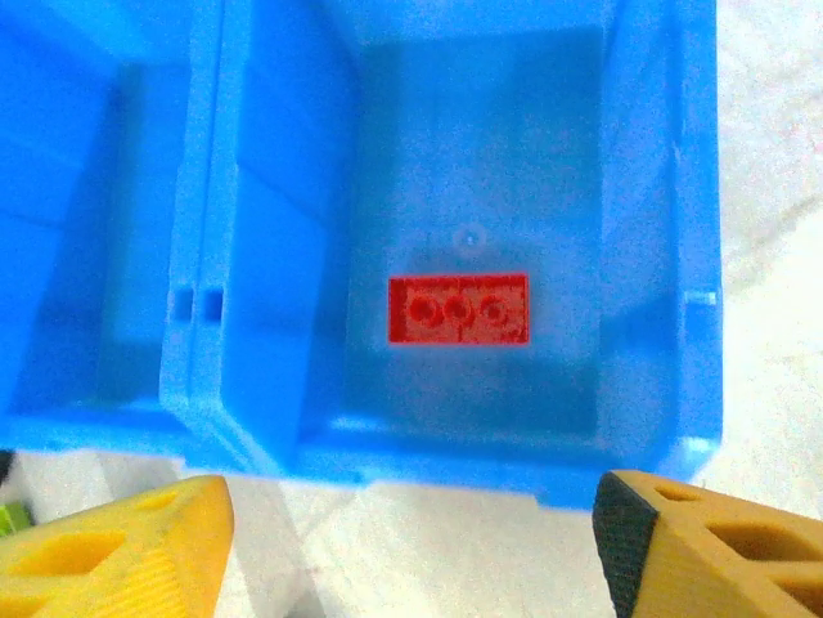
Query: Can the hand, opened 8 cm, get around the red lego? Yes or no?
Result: yes
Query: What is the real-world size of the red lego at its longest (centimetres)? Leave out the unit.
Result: 6.3
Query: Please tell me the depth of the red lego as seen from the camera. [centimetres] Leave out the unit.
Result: 23.3
